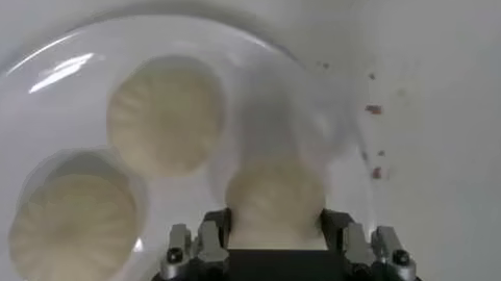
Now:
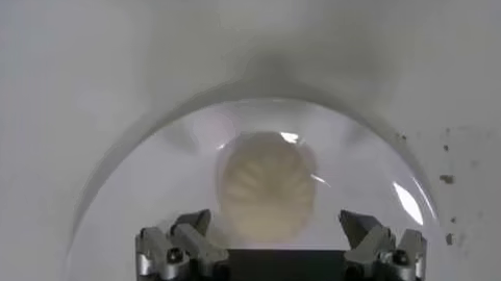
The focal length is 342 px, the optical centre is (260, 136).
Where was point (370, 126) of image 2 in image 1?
[288, 54]
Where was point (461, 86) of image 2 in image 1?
[388, 11]
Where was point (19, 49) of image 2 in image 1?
out of view
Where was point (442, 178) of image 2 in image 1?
[368, 109]
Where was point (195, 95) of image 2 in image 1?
[86, 20]
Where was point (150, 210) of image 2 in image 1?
[33, 147]
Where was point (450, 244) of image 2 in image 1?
[378, 177]
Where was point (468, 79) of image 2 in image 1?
[394, 3]
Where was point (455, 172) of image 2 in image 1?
[382, 102]
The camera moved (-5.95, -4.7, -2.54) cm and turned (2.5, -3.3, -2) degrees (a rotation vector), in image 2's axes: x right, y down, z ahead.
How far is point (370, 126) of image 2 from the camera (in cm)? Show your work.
In image 1: (288, 54)
Lens distortion: small
Without the rotation = (288, 54) rotated by (-2.5, 3.3, 2) degrees = (310, 71)
Parallax in x = 310 - 370 = -60 px
Pixels from centre = 310 - 260 = 50 px
Depth = (focal length * move right - pixels from centre * move ahead) / parallax = (342 * (-5.95) - 50 * (-2.54)) / (-60) = (-2034.9 - (-127)) / (-60) = -1907.9 / (-60) = 31.8 cm
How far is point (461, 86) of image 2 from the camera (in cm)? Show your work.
In image 1: (388, 11)
Lens distortion: small
Without the rotation = (388, 11) rotated by (-2.5, 3.3, 2) degrees = (413, 30)
Parallax in y = 30 - 86 = -56 px
Pixels from centre = 30 - 136 = -106 px
Depth = (focal length * move down - pixels from centre * move ahead) / parallax = (342 * (-4.7) - (-106) * (-2.54)) / (-56) = (-1607.4 - 269.24) / (-56) = -1876.64 / (-56) = 33.5 cm
